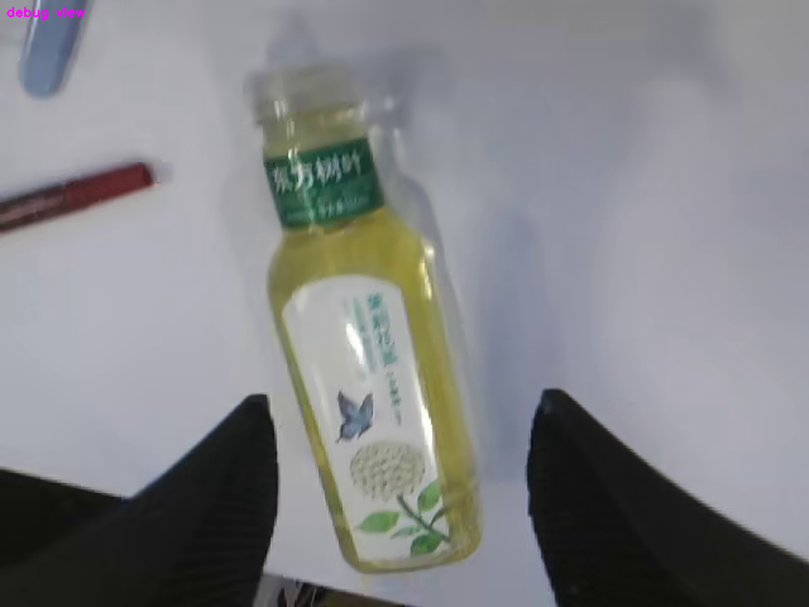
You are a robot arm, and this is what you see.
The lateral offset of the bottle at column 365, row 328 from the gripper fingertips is 0.011 m to the left.
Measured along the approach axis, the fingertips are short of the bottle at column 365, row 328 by 0.091 m.
